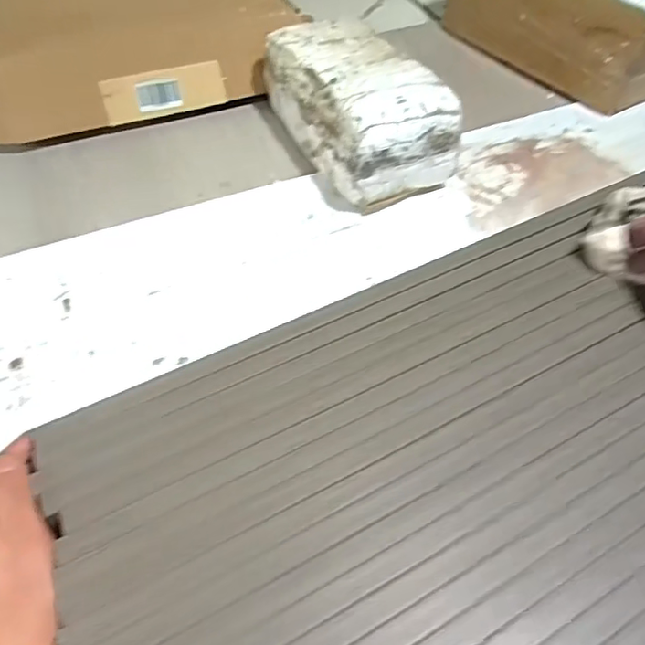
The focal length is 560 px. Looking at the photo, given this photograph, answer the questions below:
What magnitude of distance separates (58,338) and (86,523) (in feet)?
0.672

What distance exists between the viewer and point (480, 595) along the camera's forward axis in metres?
0.291

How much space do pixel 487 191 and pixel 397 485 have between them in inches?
16.24

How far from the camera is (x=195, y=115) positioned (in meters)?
0.698

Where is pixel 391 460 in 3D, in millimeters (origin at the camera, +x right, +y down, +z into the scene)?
(41, 82, 334)

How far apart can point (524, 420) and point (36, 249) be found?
1.510 ft

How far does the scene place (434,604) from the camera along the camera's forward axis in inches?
11.31

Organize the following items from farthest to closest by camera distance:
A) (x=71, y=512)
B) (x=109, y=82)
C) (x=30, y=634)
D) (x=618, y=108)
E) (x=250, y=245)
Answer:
(x=618, y=108) → (x=109, y=82) → (x=250, y=245) → (x=71, y=512) → (x=30, y=634)

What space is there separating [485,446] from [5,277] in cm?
44.2

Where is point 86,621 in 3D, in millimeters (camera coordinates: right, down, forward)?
(-118, 149, 281)

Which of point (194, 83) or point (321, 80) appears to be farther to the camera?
point (194, 83)

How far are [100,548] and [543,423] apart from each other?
0.894ft

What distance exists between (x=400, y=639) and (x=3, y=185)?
0.583 metres

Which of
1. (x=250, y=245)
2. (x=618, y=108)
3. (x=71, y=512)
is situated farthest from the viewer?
(x=618, y=108)

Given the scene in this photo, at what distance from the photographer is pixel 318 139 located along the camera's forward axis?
590mm

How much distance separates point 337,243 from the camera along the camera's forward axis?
1.822ft

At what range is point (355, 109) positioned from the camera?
0.529 meters

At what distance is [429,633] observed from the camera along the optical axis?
280 millimetres

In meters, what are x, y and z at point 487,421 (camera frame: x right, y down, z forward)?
(0.105, 0.063, 0.358)

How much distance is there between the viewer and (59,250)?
0.540 meters

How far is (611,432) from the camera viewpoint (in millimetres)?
355

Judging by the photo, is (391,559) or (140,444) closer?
(391,559)

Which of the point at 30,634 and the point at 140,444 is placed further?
the point at 140,444
